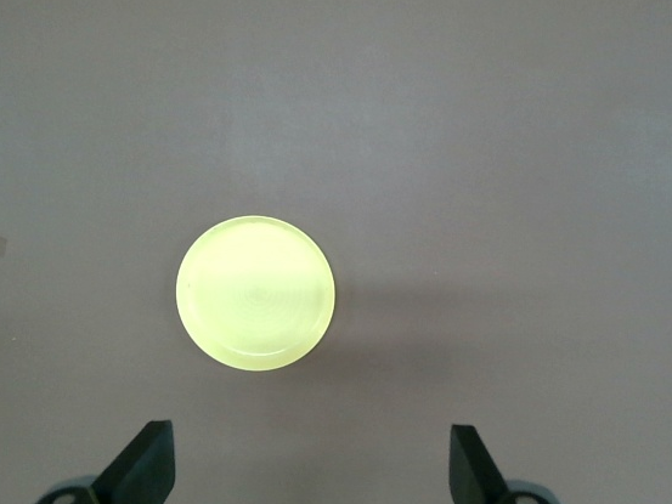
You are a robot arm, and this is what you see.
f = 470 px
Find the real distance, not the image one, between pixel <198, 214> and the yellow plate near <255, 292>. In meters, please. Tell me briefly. 0.114 m
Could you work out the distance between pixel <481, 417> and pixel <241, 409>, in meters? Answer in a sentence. It comes to 0.304 m.
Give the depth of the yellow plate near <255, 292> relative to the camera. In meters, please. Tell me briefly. Around 0.566 m.
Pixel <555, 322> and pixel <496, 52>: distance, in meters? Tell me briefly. Close to 0.331 m.
